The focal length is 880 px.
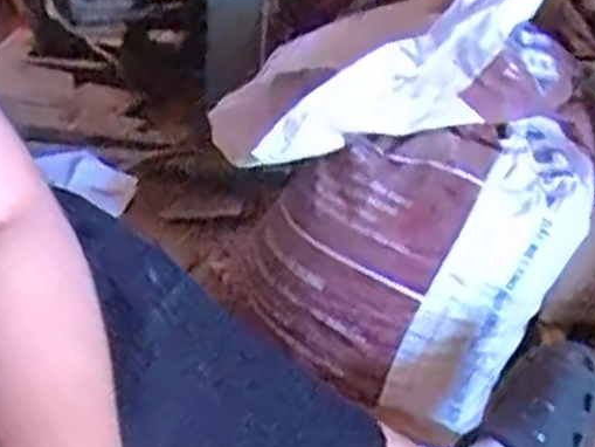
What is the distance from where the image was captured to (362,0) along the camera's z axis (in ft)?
5.86

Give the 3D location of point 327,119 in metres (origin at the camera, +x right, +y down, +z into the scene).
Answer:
(0.032, -0.107, 0.919)

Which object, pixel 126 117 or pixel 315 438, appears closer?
pixel 315 438

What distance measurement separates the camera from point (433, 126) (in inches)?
35.88

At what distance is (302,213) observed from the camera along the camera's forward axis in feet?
3.07

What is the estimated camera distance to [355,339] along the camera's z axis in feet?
2.91

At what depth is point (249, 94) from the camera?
957 mm

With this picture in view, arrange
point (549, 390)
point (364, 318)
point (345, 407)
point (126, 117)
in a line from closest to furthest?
point (345, 407) → point (549, 390) → point (364, 318) → point (126, 117)

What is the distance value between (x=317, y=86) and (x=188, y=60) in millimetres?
653

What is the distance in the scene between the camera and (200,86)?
1533mm

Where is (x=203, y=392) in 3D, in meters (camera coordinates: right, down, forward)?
(-0.078, 0.141, 0.738)

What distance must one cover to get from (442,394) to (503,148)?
10.14 inches

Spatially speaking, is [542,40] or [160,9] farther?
[160,9]

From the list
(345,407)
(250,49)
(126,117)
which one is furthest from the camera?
(126,117)

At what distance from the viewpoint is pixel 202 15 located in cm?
147.8

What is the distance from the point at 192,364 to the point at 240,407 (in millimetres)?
56

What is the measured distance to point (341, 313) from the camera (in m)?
0.88

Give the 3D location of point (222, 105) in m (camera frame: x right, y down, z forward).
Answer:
(-0.082, -0.129, 0.974)

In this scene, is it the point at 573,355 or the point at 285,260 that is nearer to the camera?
the point at 573,355

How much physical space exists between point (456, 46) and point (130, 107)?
0.84m

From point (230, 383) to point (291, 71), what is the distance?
372mm

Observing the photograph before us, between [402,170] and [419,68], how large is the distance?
4.40 inches

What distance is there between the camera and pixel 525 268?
2.905ft
